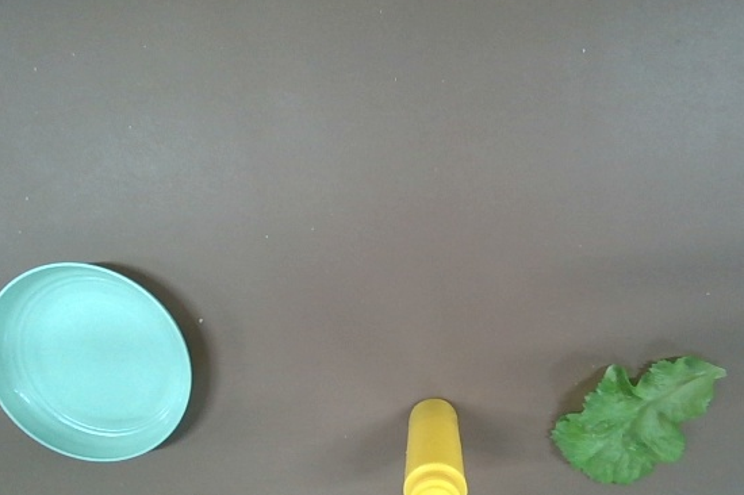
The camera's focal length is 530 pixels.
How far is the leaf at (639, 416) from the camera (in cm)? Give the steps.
Real size: about 15.4 cm
Opposite edges: (586, 473), (696, 358)
Size in the image = sqrt((696 - 586)^2 + (473 - 358)^2) = 159 px
Depth = focal length * real size / size in the image = 530 * 15.4 / 159 = 51.3 cm
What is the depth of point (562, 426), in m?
0.511
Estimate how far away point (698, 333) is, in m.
0.490
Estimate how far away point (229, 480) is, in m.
0.544
